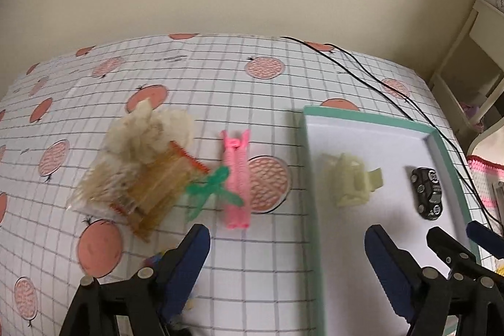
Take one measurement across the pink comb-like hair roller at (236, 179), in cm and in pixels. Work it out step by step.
Physical size ≈ 2.2 cm
Edge pixels: (227, 179), (249, 179)
Apparent size = 249 - 227 = 22 px
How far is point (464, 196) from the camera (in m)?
0.243
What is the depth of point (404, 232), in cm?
23.3
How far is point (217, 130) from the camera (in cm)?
26.6
